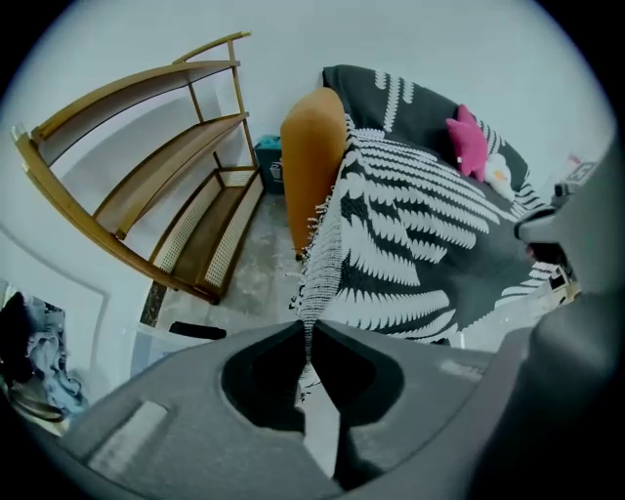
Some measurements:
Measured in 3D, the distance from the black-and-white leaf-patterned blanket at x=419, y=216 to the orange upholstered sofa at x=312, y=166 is 26.2cm.
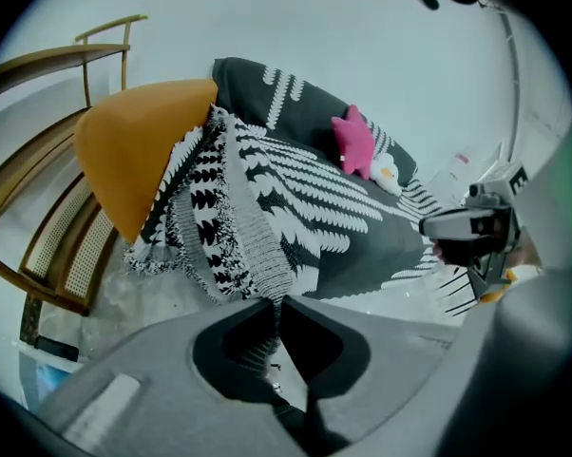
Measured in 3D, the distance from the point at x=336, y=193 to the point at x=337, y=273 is 23.3cm.
